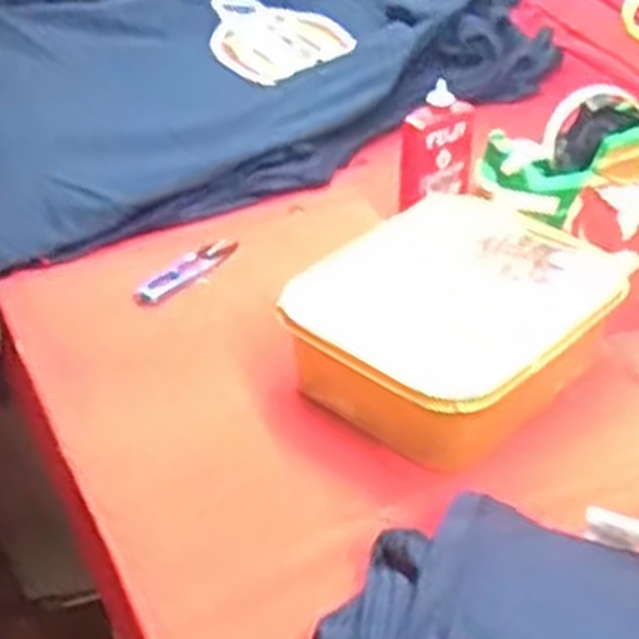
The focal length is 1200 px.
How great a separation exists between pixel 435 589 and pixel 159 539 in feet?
0.55

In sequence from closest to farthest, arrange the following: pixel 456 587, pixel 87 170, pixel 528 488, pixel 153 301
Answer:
1. pixel 456 587
2. pixel 528 488
3. pixel 153 301
4. pixel 87 170

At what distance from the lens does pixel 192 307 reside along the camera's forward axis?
89.1 centimetres

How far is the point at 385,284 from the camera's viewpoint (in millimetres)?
790

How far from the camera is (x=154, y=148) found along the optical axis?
106.8cm

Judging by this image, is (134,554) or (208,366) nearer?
(134,554)

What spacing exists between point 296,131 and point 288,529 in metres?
0.48

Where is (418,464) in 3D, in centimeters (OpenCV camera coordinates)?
(6.1, 9.0, 74.5)

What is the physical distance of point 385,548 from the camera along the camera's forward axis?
65.4 centimetres

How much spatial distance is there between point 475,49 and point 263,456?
0.52 m

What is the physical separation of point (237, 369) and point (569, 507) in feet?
0.81

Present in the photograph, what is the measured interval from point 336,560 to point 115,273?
1.126ft

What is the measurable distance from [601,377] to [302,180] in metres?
0.34

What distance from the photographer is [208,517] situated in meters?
0.70

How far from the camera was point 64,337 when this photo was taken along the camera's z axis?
0.85 m

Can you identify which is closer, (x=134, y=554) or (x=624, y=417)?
(x=134, y=554)

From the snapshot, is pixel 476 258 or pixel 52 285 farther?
pixel 52 285

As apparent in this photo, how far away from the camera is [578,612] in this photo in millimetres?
614

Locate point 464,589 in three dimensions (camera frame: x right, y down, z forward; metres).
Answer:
(0.075, 0.140, 0.621)

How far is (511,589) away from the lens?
62.2 centimetres

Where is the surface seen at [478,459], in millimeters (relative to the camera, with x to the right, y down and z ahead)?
(98, 87, 744)

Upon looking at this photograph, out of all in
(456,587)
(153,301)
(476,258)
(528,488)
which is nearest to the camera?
(456,587)

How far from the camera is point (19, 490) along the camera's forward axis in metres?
1.82
